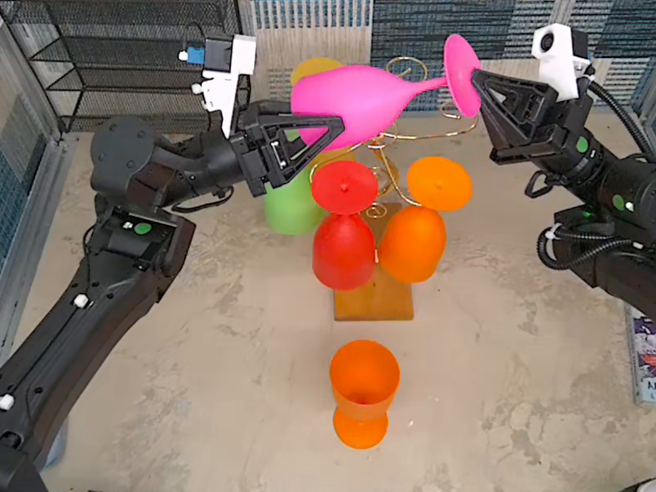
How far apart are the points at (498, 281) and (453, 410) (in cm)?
23.3
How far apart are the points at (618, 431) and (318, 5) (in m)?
0.81
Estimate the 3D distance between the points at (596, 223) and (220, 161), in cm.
37.5
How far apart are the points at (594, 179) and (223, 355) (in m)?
0.59
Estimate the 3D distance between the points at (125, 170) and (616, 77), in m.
1.04
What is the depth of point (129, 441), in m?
0.85
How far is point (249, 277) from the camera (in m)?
1.01
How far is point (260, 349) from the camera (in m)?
0.93
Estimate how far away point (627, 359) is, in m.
0.91
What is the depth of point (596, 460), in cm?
82.9
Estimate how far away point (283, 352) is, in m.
0.92
